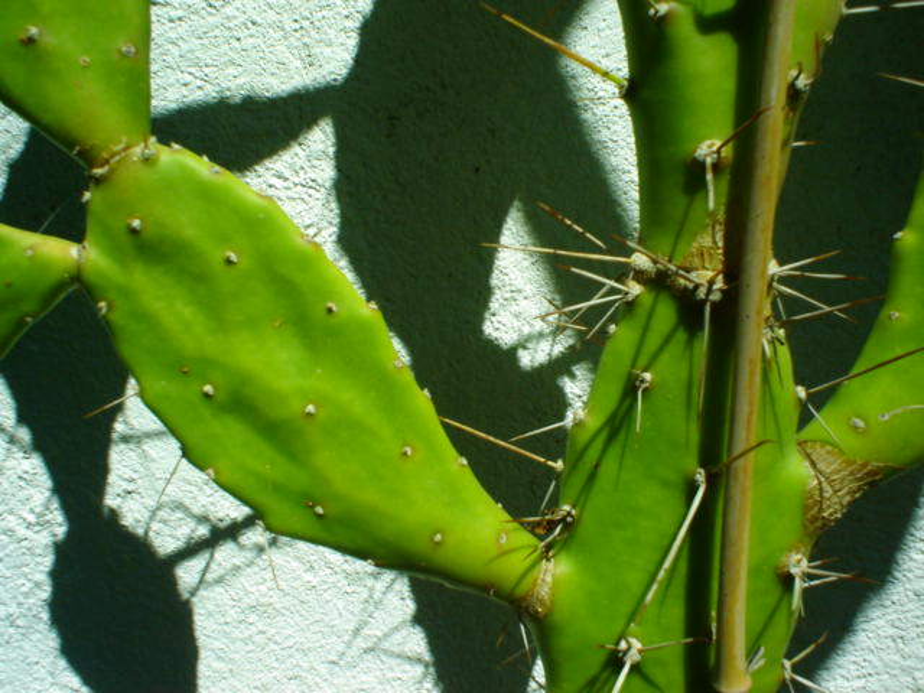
Query: Please estimate the real-world length of the cactus segment at (286,376), taking its longest visible dimension. Use mm. Roughly is fine. Just the number.
Result: 200
Query: Can the hand, opened 50 mm, get around the cactus segment at (286,376)?
Result: No
Query: What's the camera's distance to the cactus segment at (286,376)? Use mm. Roughly is fine. Just the number.
Result: 460
